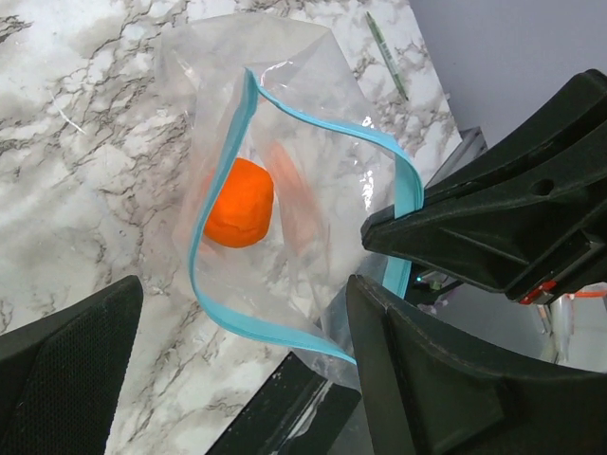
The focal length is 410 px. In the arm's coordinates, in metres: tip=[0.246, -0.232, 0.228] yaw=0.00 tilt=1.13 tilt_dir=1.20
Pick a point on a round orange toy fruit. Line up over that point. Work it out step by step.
Round orange toy fruit: at (238, 222)
Spot straight below the gripper: (82, 285)
Offset right in the picture ≈ 0.094 m
Offset up in the picture ≈ 0.048 m
Picture right, in the arm's axes = (cos(yaw), sin(yaw)) = (cos(0.00), sin(0.00)) = (1.000, 0.000)
Picture up, in the arm's axes = (-sin(yaw), cos(yaw)) = (0.000, 1.000)
Move = offset right · picture right + offset up · picture up = 0.094 · (1.000, 0.000) + 0.048 · (0.000, 1.000) = (0.094, 0.048) m
Target = tip + move = (0.246, -0.232) + (0.094, 0.048) = (0.340, -0.184) m
Distance to move = √(0.094² + 0.048²) = 0.106 m
Lined up to begin with (within 0.02 m)? 0.106 ≥ 0.02, so no
